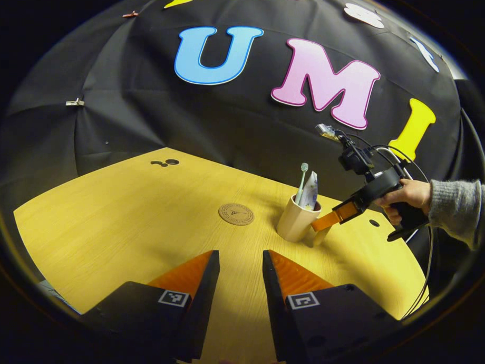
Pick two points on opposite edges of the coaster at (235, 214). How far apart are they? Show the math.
Actual span ≈ 9.4 cm
Opposite edges: (218, 211), (254, 217)
Span in the image = √((254 − 218)² + (217 − 211)²) = 36 px
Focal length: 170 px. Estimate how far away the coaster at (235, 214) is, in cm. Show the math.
Distance from the camera = focal length × actual span / span in the image = 170 × 9.4 / 36 = 44.4 cm
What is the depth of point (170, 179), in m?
0.49
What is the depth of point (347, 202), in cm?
27.3
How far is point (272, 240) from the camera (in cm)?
36.1
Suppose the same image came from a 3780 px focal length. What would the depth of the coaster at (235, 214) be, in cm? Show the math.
Distance from the camera = focal length × actual span / span in the image = 3780 × 9.4 / 36 = 987.0 cm
